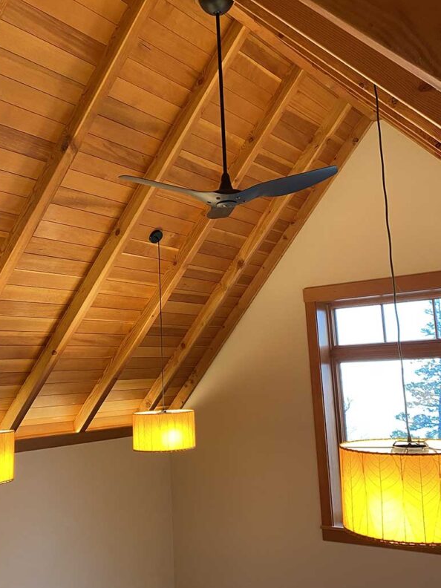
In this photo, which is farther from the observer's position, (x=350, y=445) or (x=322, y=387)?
(x=322, y=387)

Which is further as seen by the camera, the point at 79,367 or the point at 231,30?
the point at 79,367

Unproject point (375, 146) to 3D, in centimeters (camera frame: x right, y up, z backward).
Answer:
(127, 122, -485)

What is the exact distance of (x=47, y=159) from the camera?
3.13m

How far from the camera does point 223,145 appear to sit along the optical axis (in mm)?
2745

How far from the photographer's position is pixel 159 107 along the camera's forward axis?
342cm

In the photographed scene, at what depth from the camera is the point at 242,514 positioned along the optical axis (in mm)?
5290

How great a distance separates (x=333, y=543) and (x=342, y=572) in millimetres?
217

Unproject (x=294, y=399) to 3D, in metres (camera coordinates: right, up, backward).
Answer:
(0.63, -0.91, -5.11)

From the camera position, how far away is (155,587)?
5.40 meters

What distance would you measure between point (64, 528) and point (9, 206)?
2.80m

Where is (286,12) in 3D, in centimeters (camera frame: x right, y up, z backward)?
(14, 60, -124)

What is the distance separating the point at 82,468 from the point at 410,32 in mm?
4653

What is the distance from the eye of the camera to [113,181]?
3509mm

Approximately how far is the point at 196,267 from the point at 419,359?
191cm

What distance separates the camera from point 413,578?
448 centimetres

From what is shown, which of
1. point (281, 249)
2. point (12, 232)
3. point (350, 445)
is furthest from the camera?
point (281, 249)

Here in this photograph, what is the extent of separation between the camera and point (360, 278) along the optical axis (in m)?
4.85

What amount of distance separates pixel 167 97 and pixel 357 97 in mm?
1235

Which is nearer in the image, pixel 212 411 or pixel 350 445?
pixel 350 445

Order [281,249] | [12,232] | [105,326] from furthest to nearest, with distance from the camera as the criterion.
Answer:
[281,249] > [105,326] > [12,232]

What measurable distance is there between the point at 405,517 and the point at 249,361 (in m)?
3.69

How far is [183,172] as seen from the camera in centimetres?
389
